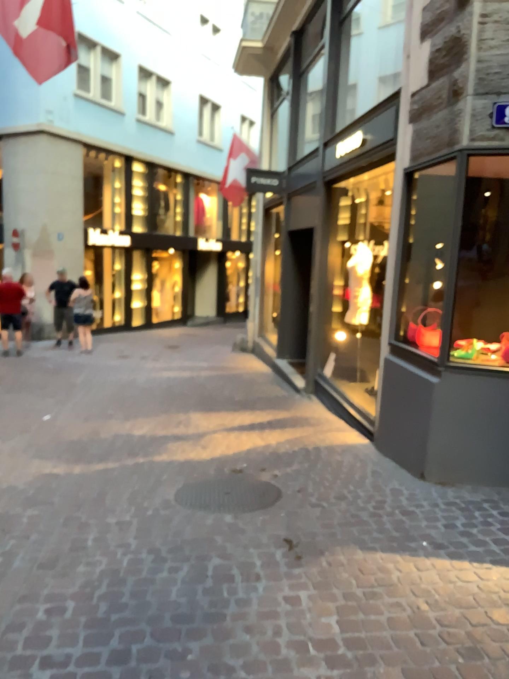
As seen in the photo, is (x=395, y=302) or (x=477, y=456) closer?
(x=477, y=456)

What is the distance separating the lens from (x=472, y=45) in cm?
364

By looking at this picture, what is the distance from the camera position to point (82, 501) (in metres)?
3.53

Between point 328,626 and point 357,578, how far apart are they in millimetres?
419

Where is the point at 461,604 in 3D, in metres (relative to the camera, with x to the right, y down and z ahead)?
(0.87, 1.14, 2.40)

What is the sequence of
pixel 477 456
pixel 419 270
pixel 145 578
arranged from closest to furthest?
pixel 145 578 → pixel 477 456 → pixel 419 270

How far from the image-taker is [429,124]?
4.27m

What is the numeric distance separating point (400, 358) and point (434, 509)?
4.52 feet

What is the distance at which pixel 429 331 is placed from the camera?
457 cm

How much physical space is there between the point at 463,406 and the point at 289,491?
133cm

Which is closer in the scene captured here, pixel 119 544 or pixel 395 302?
pixel 119 544

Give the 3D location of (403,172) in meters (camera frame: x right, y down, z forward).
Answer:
(1.19, -1.27, 4.57)

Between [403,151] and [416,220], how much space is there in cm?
59

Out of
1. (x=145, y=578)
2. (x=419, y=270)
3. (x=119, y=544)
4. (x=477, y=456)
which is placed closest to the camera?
(x=145, y=578)

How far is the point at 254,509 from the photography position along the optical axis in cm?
343

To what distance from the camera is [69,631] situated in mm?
2164

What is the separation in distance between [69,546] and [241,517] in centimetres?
96

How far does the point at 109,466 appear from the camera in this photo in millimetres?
4230

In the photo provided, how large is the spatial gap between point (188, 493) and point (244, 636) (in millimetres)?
1605

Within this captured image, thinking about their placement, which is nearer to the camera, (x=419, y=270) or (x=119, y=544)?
(x=119, y=544)

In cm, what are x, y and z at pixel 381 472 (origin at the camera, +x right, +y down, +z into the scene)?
(93, 102, 416)

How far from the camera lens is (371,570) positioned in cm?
267

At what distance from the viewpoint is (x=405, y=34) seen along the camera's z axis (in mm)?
4469
